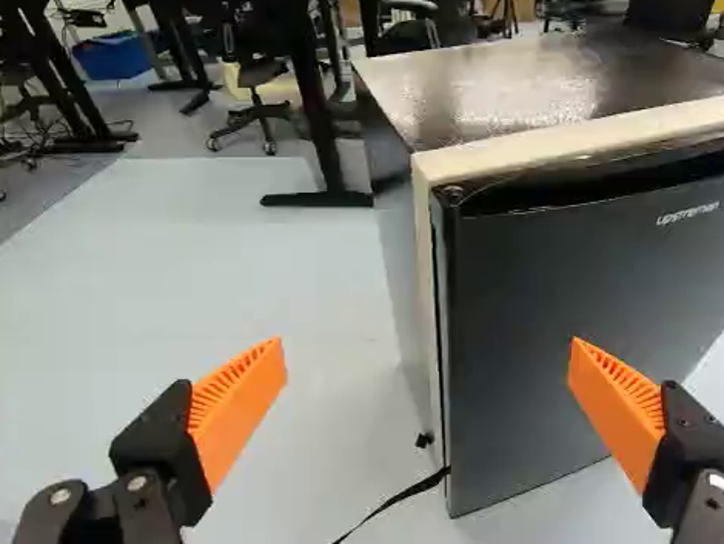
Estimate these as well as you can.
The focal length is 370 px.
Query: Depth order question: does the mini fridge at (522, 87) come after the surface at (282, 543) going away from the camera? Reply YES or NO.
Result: NO
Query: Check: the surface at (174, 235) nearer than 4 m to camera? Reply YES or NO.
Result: YES
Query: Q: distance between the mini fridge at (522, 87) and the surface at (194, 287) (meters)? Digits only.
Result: 1.34
